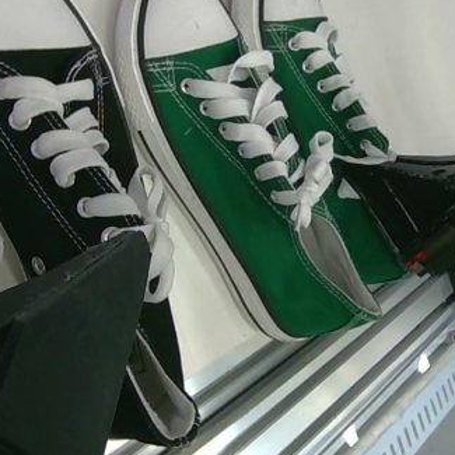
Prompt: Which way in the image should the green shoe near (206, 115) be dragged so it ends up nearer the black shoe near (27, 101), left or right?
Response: left

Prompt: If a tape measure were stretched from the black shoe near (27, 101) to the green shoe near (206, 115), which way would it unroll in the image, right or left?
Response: right

